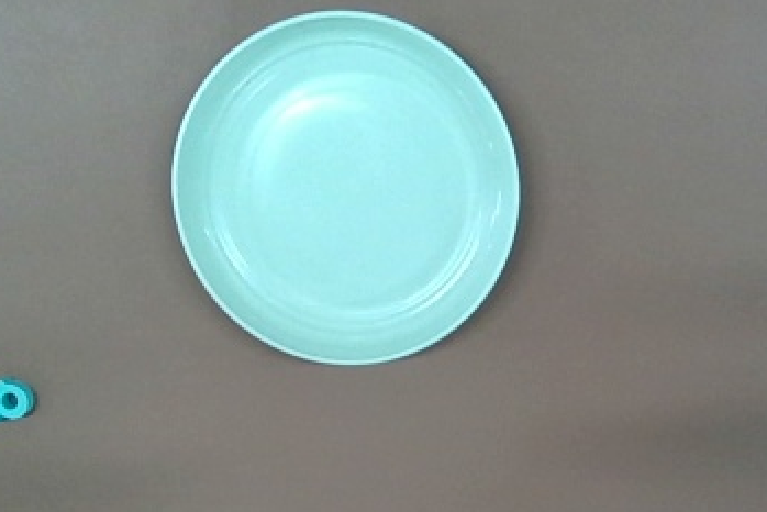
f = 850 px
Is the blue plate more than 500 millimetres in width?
no
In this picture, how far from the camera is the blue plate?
approx. 501 millimetres
